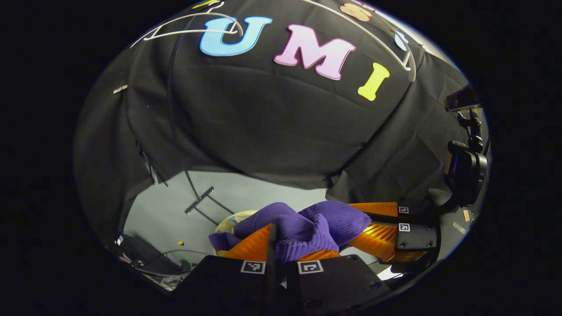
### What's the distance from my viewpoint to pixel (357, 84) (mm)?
572

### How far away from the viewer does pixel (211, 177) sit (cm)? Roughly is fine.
112

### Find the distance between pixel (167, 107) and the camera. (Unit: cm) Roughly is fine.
55

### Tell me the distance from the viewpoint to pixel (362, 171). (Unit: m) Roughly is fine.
1.07

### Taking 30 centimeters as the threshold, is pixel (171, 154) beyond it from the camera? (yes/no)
yes

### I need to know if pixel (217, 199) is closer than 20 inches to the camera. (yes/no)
no

